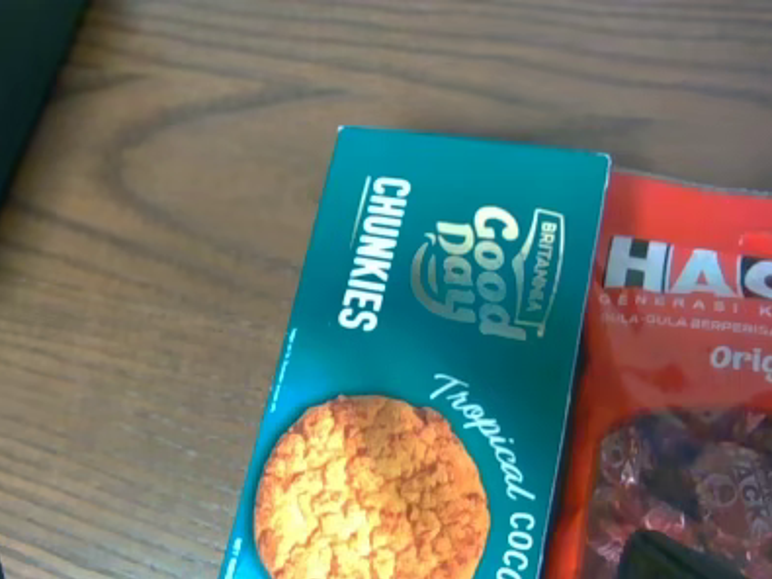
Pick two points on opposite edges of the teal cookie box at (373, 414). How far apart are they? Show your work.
Real span: about 7.7 cm
Edge pixels: (270, 395), (562, 449)
Span in pixels = sqrt((562 - 270)^2 + (449 - 395)^2) = 297 px
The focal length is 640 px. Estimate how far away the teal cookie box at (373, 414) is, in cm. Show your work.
Depth = focal length * real span / span in pixels = 640 * 7.7 / 297 = 16.6 cm
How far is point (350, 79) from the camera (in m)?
0.248
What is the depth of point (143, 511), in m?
0.223
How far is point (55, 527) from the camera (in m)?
0.230
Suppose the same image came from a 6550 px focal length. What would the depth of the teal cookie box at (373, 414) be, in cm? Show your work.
Depth = focal length * real span / span in pixels = 6550 * 7.7 / 297 = 169.8 cm
